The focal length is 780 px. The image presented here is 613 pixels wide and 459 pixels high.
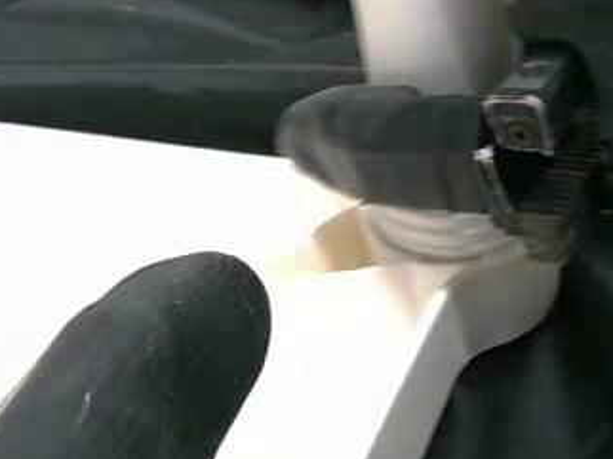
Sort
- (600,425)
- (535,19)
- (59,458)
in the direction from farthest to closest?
(600,425)
(535,19)
(59,458)

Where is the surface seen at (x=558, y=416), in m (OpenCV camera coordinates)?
(0.062, 0.046, 0.184)

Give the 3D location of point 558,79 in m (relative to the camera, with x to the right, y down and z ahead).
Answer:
(0.042, -0.025, 0.125)

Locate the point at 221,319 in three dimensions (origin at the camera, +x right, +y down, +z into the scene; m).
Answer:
(-0.009, 0.010, 0.090)

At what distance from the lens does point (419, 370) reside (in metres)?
0.181

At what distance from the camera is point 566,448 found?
0.580ft

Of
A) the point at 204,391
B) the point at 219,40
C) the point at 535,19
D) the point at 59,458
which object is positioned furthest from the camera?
the point at 219,40

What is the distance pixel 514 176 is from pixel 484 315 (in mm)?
71

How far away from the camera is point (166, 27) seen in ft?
1.325

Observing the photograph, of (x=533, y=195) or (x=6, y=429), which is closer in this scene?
(x=6, y=429)

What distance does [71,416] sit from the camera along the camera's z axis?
0.214ft

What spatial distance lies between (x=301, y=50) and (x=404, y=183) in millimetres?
190

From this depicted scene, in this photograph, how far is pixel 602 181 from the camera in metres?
0.134

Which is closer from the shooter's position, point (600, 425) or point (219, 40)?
point (600, 425)

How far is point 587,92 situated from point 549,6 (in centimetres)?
1.6

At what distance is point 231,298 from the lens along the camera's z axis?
9.3cm

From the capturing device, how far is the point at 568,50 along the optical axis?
0.425 feet

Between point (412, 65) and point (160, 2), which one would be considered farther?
point (160, 2)

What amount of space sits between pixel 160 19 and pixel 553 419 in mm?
306

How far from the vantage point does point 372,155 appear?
0.503ft

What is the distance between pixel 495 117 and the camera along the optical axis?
0.416 ft

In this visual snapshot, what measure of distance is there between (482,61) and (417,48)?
1.4cm
